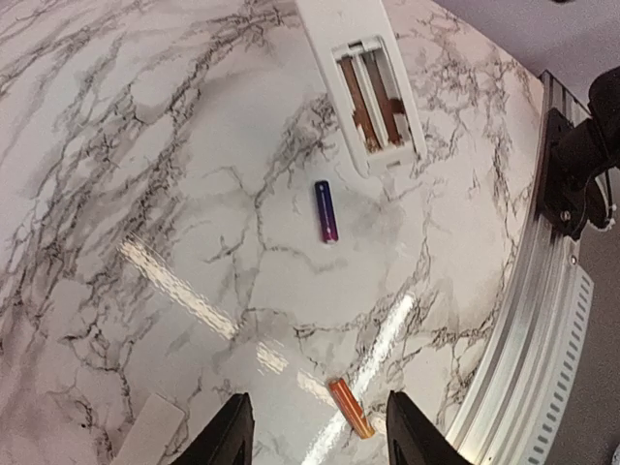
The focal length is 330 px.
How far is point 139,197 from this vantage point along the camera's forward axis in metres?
0.201

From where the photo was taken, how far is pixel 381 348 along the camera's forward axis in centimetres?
20.4

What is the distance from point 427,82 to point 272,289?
0.260 m

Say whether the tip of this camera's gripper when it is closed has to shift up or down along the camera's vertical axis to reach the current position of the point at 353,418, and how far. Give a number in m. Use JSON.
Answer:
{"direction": "down", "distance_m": 0.057}

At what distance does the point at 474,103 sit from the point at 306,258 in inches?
10.22

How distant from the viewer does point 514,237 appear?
10.25 inches

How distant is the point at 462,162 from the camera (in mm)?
273

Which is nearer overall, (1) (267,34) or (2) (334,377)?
(2) (334,377)

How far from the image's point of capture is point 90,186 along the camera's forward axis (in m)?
0.194

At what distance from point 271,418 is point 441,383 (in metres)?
0.118

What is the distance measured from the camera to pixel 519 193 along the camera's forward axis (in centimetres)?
28.0

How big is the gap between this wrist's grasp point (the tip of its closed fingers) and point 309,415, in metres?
0.103

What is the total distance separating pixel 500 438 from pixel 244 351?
0.210 m

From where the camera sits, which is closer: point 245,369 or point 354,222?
point 245,369

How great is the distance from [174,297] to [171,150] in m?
0.106

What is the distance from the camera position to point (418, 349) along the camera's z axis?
0.685ft

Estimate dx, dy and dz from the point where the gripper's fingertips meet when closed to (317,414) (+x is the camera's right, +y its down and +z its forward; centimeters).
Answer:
(0.0, 5.4, 8.9)

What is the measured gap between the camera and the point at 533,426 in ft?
0.675

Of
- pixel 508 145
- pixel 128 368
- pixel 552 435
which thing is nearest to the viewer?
pixel 128 368

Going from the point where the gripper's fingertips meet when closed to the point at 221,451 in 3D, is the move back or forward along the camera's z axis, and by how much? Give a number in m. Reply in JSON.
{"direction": "back", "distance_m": 0.031}

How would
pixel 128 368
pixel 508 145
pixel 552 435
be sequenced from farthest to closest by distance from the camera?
pixel 508 145, pixel 552 435, pixel 128 368

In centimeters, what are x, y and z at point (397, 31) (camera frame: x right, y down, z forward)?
(9.6, -24.4, 32.3)

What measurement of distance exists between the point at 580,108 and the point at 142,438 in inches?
27.15

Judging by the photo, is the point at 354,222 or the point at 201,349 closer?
the point at 201,349

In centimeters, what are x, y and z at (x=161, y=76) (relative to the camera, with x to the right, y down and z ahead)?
(-13.3, -14.0, 23.5)

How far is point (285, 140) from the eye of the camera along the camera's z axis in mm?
239

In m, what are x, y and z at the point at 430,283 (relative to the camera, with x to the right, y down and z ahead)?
(0.083, 0.032, 0.227)
